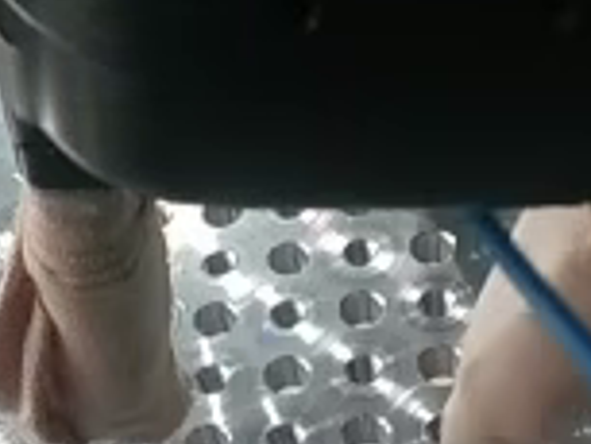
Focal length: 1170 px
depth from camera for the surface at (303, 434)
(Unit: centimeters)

20.6 cm.

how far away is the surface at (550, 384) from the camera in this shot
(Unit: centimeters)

14.4 cm.

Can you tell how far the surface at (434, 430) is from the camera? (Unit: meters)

0.205 m.

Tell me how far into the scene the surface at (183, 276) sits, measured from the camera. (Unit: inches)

9.2 in.

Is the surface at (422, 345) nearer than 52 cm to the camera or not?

Yep.

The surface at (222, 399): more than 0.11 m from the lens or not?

Yep.

